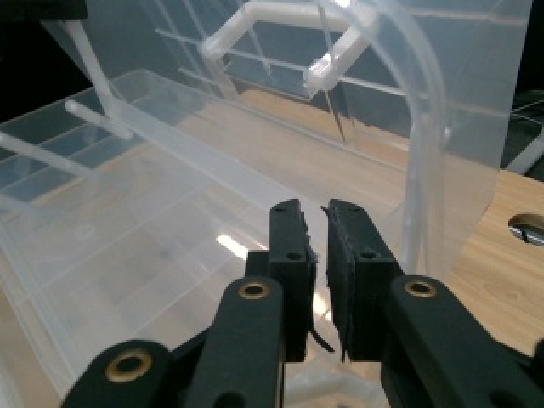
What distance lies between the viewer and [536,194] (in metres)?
0.413

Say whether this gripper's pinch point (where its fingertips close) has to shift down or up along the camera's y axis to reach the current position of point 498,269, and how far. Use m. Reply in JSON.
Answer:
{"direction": "down", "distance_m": 0.056}

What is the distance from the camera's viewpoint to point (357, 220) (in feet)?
0.304

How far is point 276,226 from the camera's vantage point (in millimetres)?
92

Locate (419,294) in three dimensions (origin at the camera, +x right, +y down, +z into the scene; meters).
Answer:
(0.027, 0.017, 0.068)

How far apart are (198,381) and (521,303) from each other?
0.358 meters

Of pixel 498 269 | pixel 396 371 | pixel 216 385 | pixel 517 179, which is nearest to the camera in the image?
pixel 216 385

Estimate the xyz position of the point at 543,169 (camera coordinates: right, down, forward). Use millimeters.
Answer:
(1066, -137, 1409)

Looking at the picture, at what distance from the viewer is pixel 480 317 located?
0.313 metres

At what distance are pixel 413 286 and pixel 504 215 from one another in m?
0.399

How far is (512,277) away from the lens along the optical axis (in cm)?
33.7

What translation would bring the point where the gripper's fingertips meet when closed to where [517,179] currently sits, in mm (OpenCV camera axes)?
(286, -36, 325)

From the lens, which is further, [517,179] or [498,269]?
[517,179]

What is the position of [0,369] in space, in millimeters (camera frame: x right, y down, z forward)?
(-170, 104, 235)

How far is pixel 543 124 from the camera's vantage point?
160.4 cm

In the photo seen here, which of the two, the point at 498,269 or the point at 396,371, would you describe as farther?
the point at 498,269

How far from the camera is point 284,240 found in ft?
0.279

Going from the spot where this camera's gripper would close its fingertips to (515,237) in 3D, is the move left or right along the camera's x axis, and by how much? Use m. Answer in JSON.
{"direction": "right", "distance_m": 0.241}

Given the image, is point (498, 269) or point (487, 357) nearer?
point (487, 357)

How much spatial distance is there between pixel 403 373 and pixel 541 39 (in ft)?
7.088

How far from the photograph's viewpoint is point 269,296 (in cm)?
6.8

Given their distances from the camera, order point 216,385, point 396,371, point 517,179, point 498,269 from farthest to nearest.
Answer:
point 517,179 > point 498,269 > point 396,371 > point 216,385

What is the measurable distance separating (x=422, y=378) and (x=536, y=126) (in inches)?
78.46

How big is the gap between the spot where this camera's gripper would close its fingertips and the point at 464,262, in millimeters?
307

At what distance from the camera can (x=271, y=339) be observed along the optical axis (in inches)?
2.28

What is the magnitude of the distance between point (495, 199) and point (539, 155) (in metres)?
1.317
